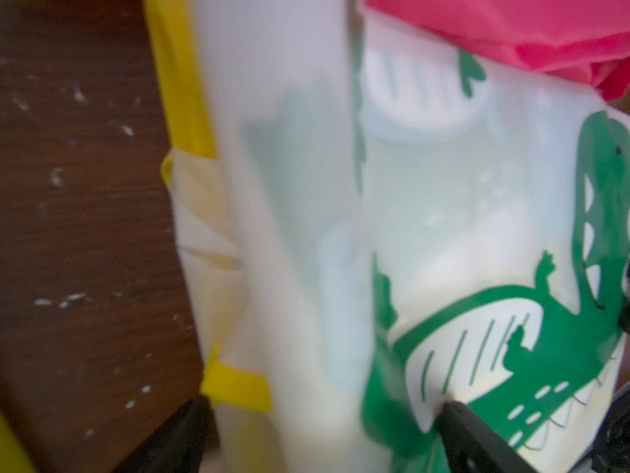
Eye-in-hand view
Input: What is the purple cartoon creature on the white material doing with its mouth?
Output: The printed cartoon creature is green rather than purple, and it is shown with pointed white teeth.
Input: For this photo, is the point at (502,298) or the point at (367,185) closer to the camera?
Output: the point at (367,185)
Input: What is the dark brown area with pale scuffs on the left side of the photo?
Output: It is a worn surface that looks like dark wood.
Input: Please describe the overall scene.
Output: A folded piece of glossy white, plastic-like material with a green cartoon reptile print and yellow parts along its left side fills most of the view. Crumpled bright pink material lies at the upper right, and a scuffed dark brown surface is visible on the left. Blurred dark shapes appear along the bottom edge.
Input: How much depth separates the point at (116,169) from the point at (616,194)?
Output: around 1.6in
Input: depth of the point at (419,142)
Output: around 2.9in
